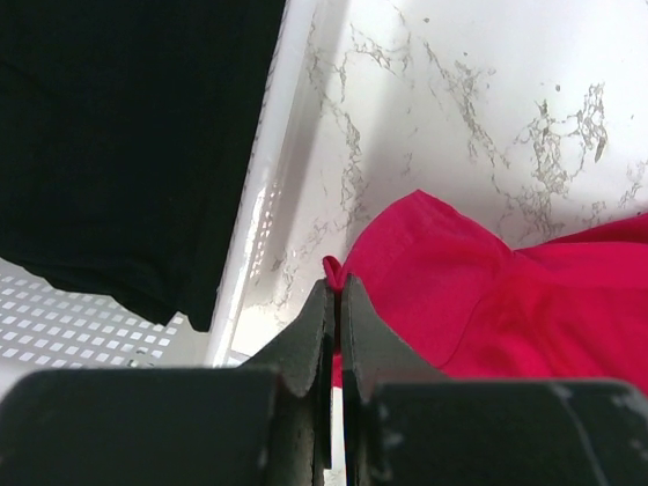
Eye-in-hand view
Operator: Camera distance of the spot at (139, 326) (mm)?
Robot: 348 mm
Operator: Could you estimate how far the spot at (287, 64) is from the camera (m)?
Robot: 0.250 m
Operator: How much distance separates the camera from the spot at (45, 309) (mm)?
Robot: 341 mm
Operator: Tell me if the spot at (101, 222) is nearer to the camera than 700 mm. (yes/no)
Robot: yes
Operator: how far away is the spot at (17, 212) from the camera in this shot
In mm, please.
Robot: 342 mm
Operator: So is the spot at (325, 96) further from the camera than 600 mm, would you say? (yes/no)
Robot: no
